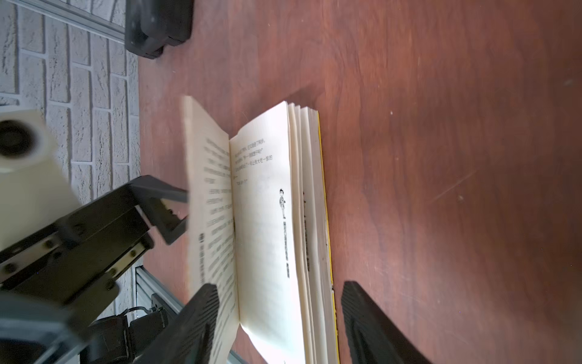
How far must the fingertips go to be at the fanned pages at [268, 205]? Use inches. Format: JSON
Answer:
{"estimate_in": 3.4}
